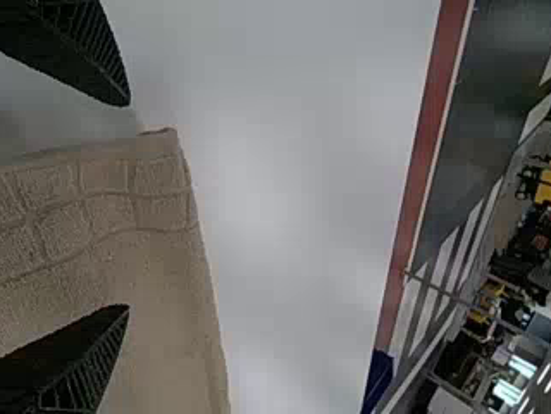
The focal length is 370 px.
Query: For this photo, is point x=298, y=382 or the towel located at x=114, y=249 closer to the camera? Reply in plain English.
Result: The towel located at x=114, y=249 is in front.
Query: Find the depth of point x=24, y=114. Reply in plain English.
Result: Its depth is about 18.4 cm.
Query: Camera distance of point x=336, y=194? Reply in plain English.
Result: 44.3 cm, roughly.
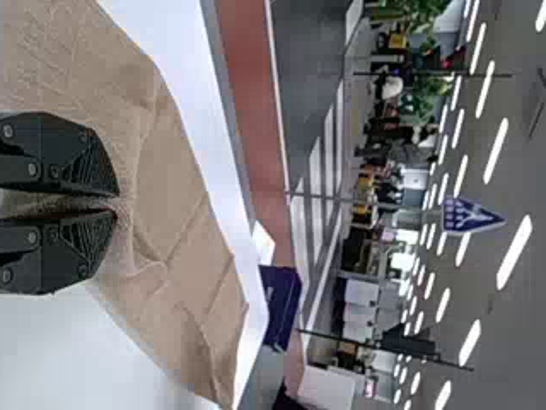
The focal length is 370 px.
Query: For this photo, is point x=209, y=315 or point x=360, y=99 closer to the camera? Reply in plain English.
Result: Point x=209, y=315 is in front.
Query: Find the depth of point x=497, y=274. Reply in plain English.
Result: Its depth is about 571.1 cm.
Query: Camera distance of point x=369, y=86? Reply in plain English.
Result: 895.1 cm, roughly.
